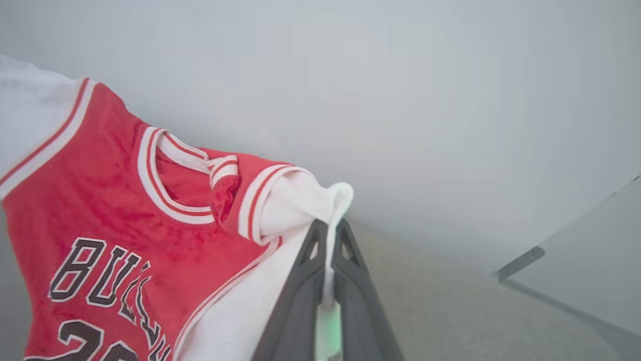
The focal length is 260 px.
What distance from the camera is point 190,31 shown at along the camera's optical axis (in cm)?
44.9

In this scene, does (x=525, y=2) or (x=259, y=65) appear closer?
(x=525, y=2)

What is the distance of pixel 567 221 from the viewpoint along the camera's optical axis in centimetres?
37.2

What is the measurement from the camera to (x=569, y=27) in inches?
9.55

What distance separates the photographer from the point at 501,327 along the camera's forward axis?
29.5 cm

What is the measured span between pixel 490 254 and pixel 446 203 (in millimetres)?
154

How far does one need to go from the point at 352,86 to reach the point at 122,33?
0.478m

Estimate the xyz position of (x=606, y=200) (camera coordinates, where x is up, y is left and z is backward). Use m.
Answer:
(-0.026, -0.387, -0.326)

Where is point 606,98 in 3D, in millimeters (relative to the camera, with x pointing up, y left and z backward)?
(88, -304, -262)

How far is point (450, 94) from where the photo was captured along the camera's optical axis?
33.5 centimetres

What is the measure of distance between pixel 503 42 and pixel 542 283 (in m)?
0.473

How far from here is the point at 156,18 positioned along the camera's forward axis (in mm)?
461

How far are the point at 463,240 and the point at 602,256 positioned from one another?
21.7 centimetres

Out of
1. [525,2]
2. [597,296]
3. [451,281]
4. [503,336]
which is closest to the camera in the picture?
[525,2]

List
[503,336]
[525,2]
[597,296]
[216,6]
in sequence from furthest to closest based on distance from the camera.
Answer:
[597,296] → [216,6] → [503,336] → [525,2]

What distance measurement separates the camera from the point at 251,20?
0.389 metres

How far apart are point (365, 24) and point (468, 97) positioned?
0.511ft

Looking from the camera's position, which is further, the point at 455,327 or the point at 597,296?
the point at 597,296

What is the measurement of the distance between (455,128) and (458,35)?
11.5 centimetres

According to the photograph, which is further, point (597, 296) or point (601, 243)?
point (597, 296)

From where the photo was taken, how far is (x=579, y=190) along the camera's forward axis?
336 mm

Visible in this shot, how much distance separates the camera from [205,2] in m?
0.401

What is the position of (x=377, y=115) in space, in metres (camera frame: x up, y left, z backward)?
(0.098, -0.087, -0.400)
